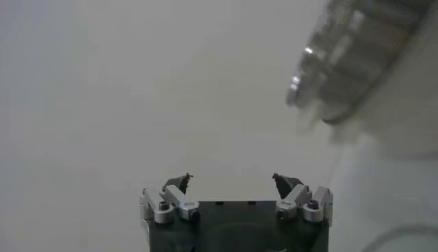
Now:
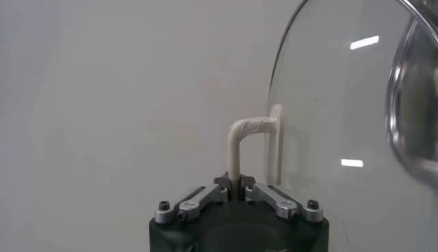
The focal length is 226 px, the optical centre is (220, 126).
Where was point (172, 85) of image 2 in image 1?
[153, 41]
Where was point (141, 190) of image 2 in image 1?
[103, 120]
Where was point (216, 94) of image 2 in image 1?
[186, 57]
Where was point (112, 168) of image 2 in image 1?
[82, 96]
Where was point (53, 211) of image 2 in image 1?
[14, 122]
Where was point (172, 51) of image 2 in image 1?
[159, 15]
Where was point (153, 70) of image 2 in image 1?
[140, 26]
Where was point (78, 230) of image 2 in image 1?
[35, 143]
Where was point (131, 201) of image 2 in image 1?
[91, 127]
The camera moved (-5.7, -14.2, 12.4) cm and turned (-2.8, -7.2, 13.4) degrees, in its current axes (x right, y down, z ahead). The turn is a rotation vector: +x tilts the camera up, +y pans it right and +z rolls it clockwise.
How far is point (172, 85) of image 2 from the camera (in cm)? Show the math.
Same point in image 1: (153, 41)
Lens distortion: small
Without the rotation = (153, 41) rotated by (2.8, 7.2, -13.4) degrees = (163, 46)
Parallax in y = 46 − 85 = -39 px
Pixels from centre = 46 − 126 = -80 px
Depth = (focal length × move down − pixels from centre × move ahead) ÷ parallax = (226 × (-14.2) − (-80) × 12.4) ÷ (-39) = (-3209.2 − (-992)) ÷ (-39) = -2217.2 ÷ (-39) = 56.9 cm
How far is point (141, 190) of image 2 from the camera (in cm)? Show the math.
Same point in image 1: (103, 120)
Lens distortion: small
Without the rotation = (103, 120) rotated by (2.8, 7.2, -13.4) degrees = (137, 132)
Parallax in y = 132 − 190 = -58 px
Pixels from centre = 132 − 126 = 6 px
Depth = (focal length × move down − pixels from centre × move ahead) ÷ parallax = (226 × (-14.2) − 6 × 12.4) ÷ (-58) = (-3209.2 − 74.4) ÷ (-58) = -3283.6 ÷ (-58) = 56.6 cm
